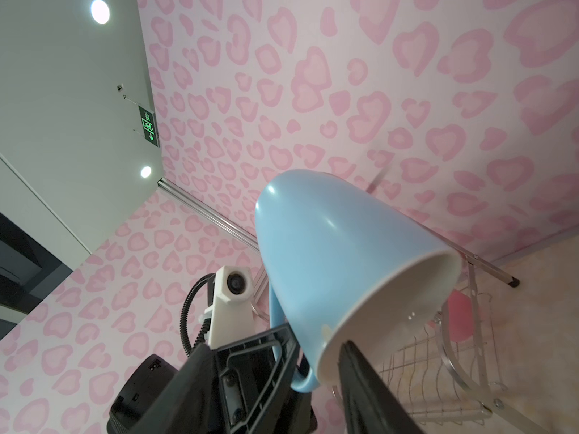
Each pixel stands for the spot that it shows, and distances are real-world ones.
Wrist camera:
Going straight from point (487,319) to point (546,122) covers 12.6 inches.
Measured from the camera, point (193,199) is 37.0 inches away.
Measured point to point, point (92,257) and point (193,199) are 15.0 inches apart.
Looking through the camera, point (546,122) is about 14.6 inches away.
